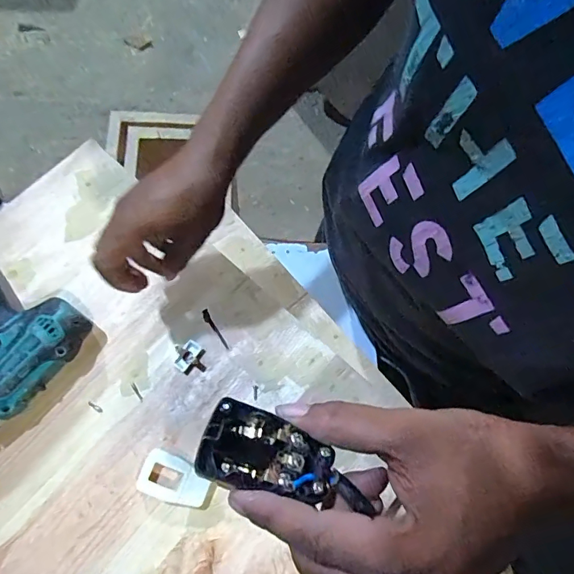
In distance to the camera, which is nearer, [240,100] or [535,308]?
[535,308]

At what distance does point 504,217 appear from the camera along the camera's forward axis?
0.23 metres

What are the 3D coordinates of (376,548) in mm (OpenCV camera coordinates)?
(32, 93, 158)

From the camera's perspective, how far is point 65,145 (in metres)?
1.50

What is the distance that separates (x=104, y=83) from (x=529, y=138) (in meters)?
1.75

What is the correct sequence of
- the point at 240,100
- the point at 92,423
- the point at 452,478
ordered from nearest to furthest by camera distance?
the point at 452,478
the point at 240,100
the point at 92,423

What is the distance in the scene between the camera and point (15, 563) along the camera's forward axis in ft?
1.31

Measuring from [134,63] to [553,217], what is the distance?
1829mm

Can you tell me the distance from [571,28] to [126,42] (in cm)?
192.3

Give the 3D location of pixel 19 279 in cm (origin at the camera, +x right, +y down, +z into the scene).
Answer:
(-28.6, -0.8, 47.5)

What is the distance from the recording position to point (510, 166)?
0.21 meters

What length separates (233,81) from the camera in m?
0.34

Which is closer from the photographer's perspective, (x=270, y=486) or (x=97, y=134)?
(x=270, y=486)

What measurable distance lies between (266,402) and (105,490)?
0.17 metres

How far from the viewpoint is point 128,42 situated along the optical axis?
1.73 metres

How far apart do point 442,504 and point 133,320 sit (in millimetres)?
378

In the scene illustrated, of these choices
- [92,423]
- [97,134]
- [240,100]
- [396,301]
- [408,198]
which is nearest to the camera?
[408,198]

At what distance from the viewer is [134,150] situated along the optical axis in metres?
0.74

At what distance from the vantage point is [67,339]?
0.42 meters

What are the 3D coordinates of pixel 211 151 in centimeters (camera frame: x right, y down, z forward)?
(-5.7, -10.1, 33.1)

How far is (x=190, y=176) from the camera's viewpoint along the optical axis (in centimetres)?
33.5

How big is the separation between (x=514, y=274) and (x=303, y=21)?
233 millimetres

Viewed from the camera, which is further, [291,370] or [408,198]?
[291,370]
